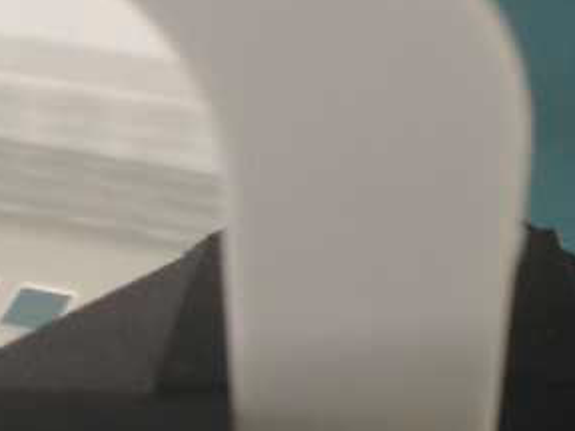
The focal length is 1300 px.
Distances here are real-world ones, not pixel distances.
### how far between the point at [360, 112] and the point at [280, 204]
0.8 cm

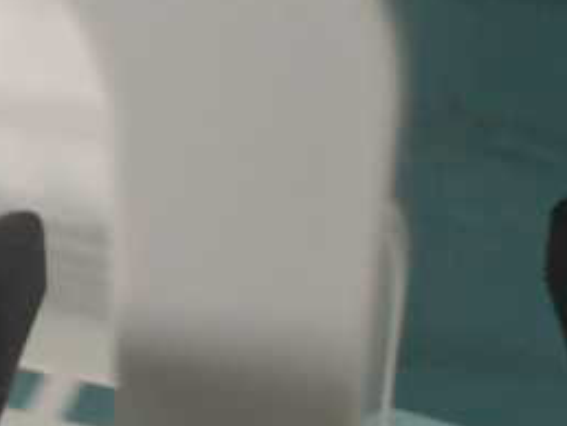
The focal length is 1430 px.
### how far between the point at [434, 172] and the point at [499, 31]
2.6 cm

